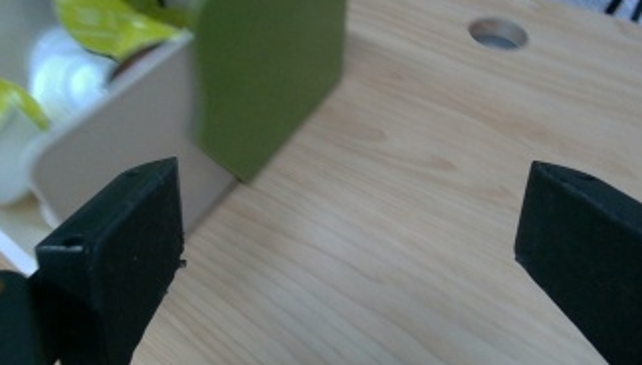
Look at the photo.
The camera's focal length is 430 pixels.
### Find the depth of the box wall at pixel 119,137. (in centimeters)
17.1 cm.

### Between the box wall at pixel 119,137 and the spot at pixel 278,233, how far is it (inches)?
4.3 in.

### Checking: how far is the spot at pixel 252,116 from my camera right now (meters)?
0.244 m.

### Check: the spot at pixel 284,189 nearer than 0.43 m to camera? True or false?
True.

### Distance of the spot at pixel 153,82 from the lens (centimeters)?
17.4 cm.

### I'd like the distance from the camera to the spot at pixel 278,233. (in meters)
0.250 m.

